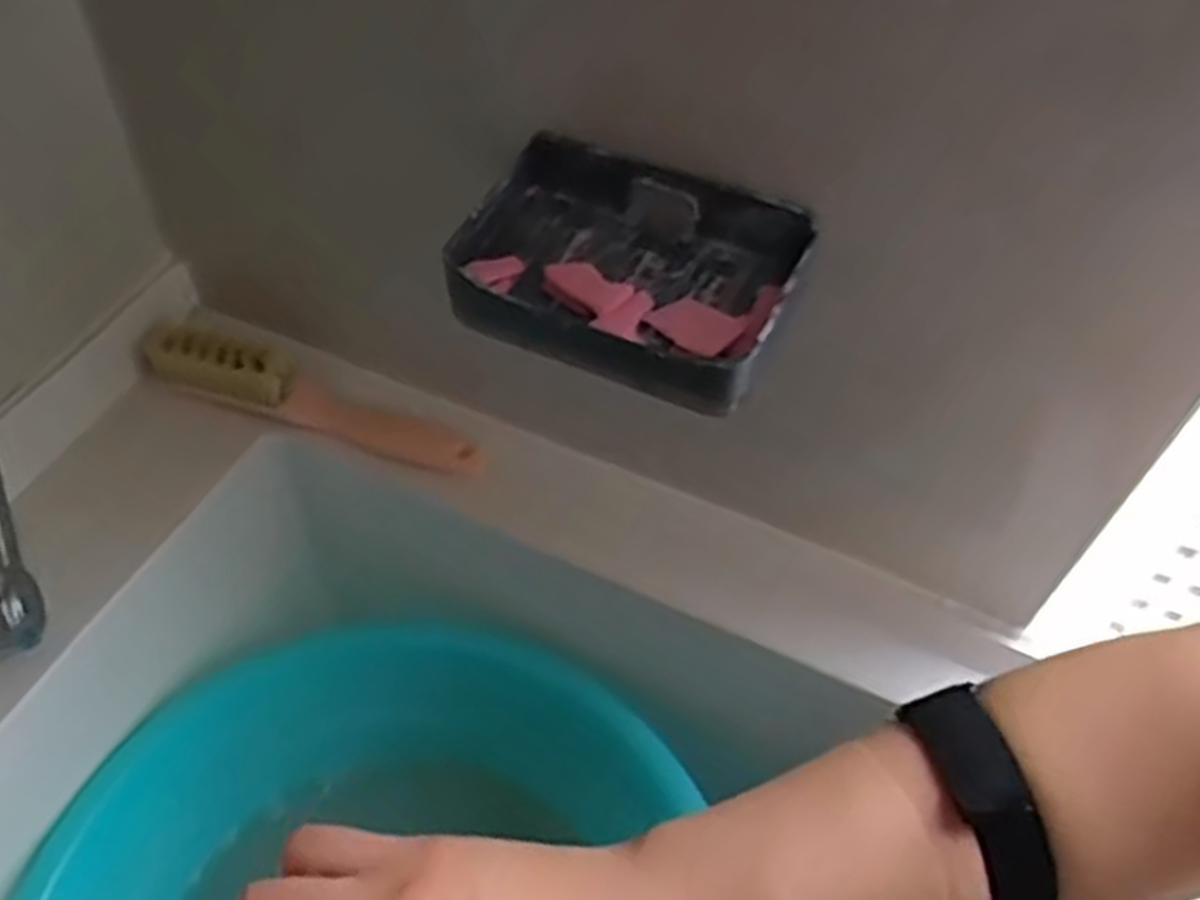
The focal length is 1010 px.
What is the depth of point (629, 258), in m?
0.389
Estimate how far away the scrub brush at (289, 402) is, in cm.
60.5
